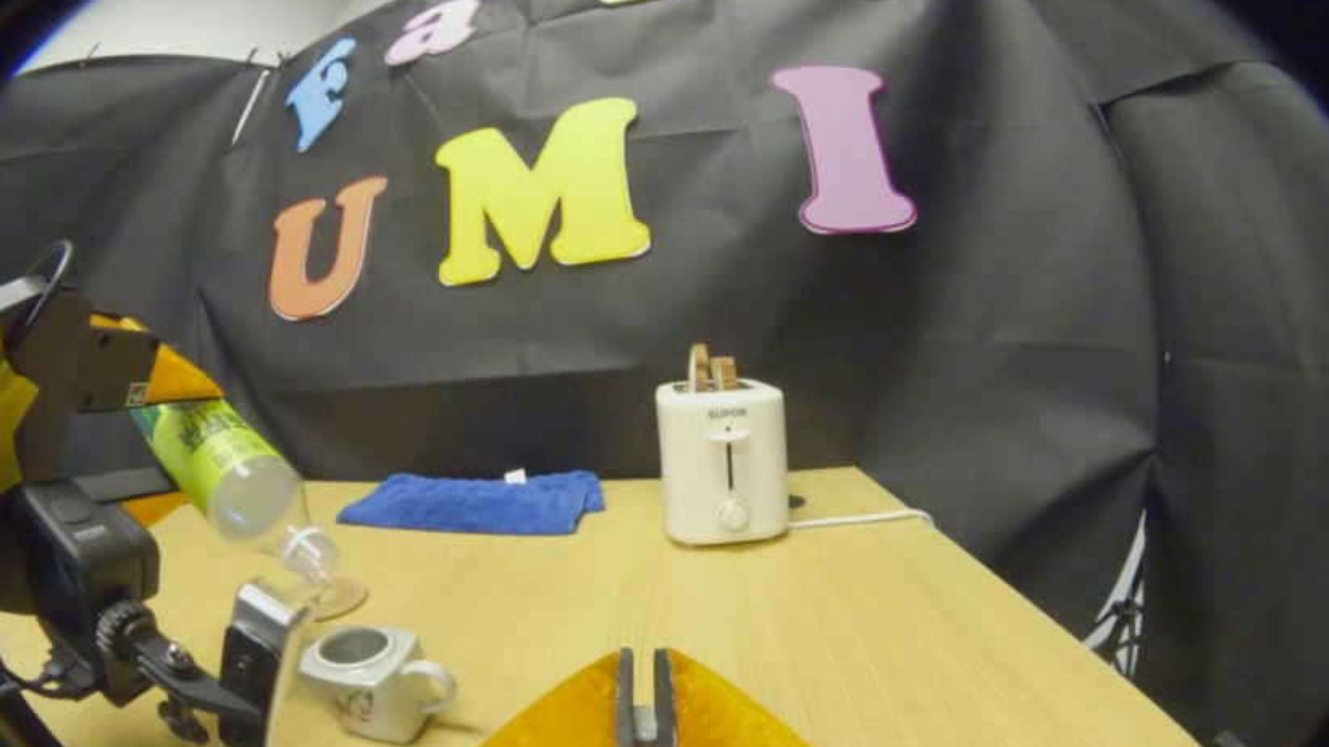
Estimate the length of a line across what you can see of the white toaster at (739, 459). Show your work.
Actual span ≈ 12.0 cm
Endpoints: (661, 465), (785, 457)
Span in pixels = √((785 - 661)² + (465 - 457)²) = 124 px
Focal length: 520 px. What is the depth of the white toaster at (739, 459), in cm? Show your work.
Distance = focal length · actual span / span in pixels = 520 · 12.0 / 124 = 50.3 cm
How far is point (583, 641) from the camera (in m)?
0.330
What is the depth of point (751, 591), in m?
0.389
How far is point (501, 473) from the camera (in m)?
0.802
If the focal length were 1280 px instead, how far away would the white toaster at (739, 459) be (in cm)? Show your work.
Distance = focal length · actual span / span in pixels = 1280 · 12.0 / 124 = 123.9 cm
